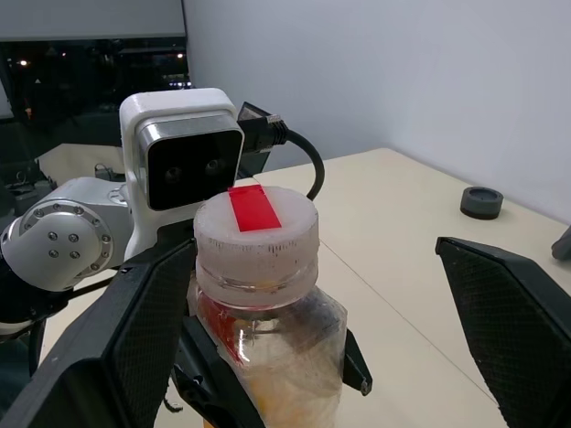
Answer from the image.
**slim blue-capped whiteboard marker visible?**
no

**Is there a white cap in view?**
yes

